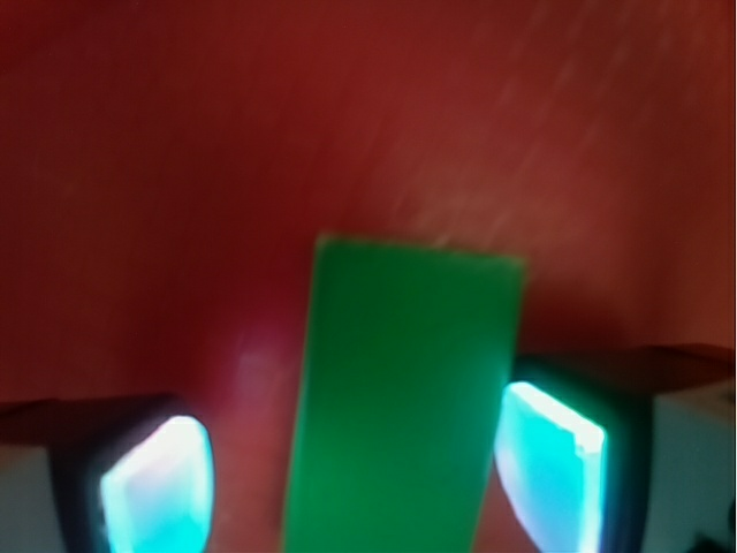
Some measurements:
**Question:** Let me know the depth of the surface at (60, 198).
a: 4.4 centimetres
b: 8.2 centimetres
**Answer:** b

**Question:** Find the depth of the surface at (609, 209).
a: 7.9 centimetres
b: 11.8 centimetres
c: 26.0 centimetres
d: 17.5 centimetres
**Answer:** a

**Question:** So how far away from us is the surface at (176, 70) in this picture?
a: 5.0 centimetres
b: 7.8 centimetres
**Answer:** b

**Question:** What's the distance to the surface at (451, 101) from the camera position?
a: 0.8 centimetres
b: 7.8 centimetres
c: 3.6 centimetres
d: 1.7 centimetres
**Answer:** b

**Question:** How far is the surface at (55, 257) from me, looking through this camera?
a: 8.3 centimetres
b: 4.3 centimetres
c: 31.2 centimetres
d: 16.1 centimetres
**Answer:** a

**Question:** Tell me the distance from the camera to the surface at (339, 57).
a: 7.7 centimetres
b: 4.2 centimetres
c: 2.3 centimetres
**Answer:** a

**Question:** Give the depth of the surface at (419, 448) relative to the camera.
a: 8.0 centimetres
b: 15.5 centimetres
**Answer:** a

